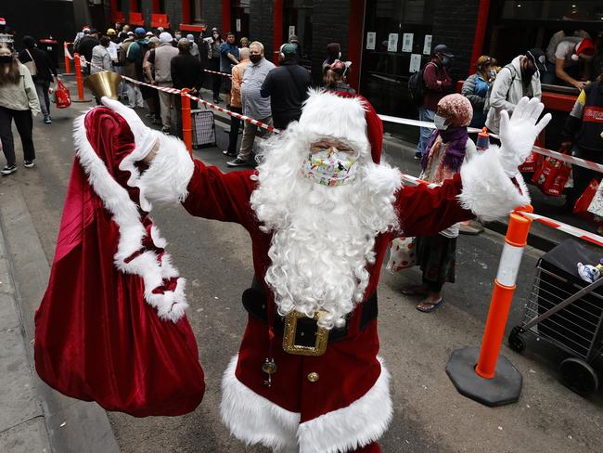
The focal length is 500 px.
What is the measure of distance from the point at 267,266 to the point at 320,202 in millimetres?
367

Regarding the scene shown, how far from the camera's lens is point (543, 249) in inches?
229

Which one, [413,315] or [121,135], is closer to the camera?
[121,135]

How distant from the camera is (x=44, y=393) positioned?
3.23 m

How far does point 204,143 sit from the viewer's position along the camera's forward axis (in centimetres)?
959

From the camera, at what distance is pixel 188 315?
423 centimetres

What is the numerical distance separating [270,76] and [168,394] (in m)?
5.99

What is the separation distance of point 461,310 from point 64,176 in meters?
6.27

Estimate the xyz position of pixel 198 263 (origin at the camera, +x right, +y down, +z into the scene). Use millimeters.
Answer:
(-1082, 383, 5195)

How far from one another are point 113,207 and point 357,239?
0.95 m

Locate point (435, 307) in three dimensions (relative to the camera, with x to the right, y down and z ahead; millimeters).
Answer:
(1209, 732, 4480)

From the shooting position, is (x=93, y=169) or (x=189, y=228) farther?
(x=189, y=228)

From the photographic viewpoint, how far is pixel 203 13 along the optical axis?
16.6m

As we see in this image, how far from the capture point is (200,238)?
583cm

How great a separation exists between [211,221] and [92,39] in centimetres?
1097

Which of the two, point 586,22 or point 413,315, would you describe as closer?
point 413,315

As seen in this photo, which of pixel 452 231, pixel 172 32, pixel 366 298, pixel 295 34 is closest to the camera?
pixel 366 298

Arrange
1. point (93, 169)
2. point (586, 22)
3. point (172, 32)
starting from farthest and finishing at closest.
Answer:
1. point (172, 32)
2. point (586, 22)
3. point (93, 169)

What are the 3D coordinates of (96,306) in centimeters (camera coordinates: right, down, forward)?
(-77, 30, 187)

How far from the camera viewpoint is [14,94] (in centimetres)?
725

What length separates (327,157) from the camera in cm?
202

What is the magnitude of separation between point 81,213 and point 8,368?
2.25 meters

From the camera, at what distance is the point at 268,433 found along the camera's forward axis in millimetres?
2209
